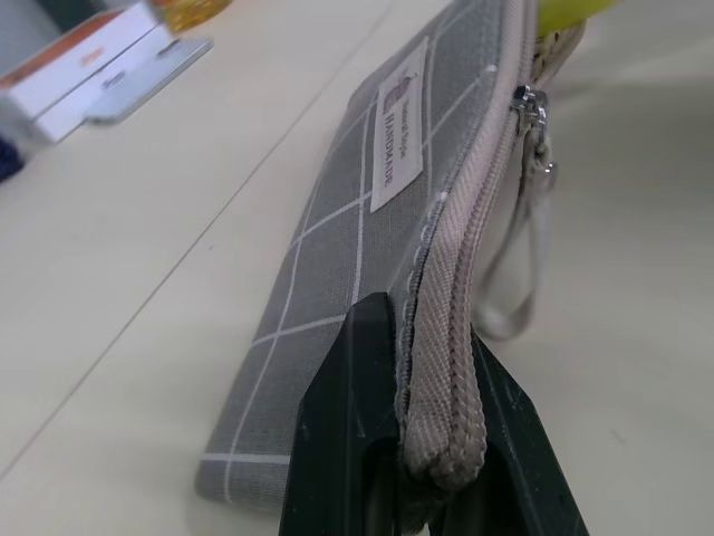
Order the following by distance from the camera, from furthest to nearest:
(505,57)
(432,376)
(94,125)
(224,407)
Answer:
(94,125)
(224,407)
(505,57)
(432,376)

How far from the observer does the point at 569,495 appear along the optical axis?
0.180ft

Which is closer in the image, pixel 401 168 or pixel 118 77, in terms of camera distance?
pixel 401 168

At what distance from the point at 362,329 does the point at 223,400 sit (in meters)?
0.100

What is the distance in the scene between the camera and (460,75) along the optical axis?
11.9cm

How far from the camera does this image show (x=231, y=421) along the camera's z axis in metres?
0.143

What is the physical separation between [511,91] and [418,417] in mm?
74

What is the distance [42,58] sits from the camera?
0.448 metres

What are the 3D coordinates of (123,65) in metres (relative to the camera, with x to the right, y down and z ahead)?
(-0.256, -0.223, 0.476)

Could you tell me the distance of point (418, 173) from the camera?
11.9 cm

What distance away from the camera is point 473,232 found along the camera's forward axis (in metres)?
0.074

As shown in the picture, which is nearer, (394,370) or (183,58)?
(394,370)

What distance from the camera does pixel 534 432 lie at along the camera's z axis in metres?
0.061

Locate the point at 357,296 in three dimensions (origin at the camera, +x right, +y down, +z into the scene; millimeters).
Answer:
(0, 8, 122)

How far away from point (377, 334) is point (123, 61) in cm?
53.5

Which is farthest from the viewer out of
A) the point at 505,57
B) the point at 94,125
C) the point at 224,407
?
the point at 94,125

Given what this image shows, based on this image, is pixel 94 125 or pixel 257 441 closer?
pixel 257 441

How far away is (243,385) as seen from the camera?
0.497 ft

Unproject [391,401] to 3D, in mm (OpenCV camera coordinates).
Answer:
(5, 19, 62)

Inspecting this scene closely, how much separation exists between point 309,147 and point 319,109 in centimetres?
4.2

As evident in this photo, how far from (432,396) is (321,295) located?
0.083 m

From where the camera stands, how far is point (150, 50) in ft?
1.624
